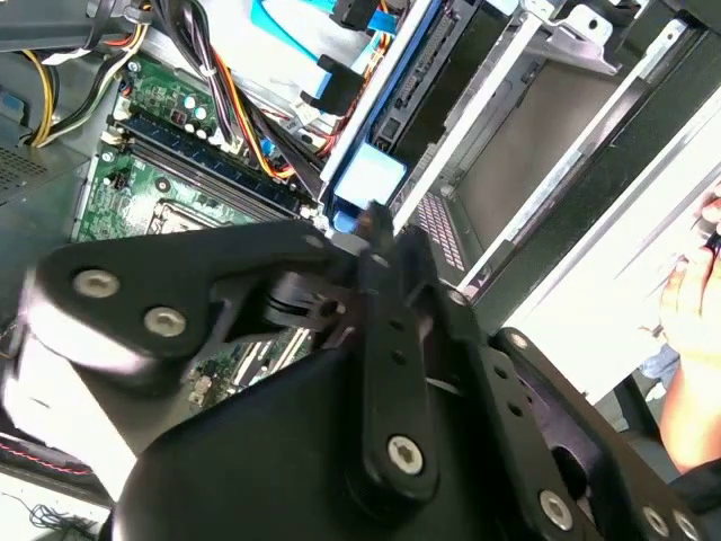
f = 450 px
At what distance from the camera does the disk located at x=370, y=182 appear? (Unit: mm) 193
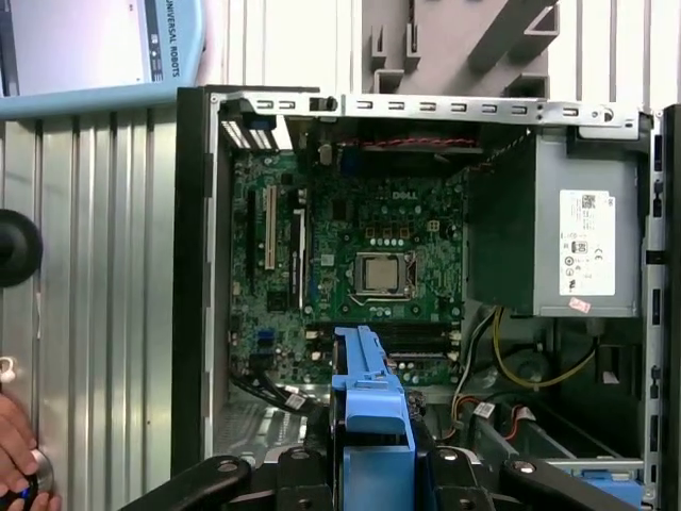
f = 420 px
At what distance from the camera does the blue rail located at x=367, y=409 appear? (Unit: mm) 128
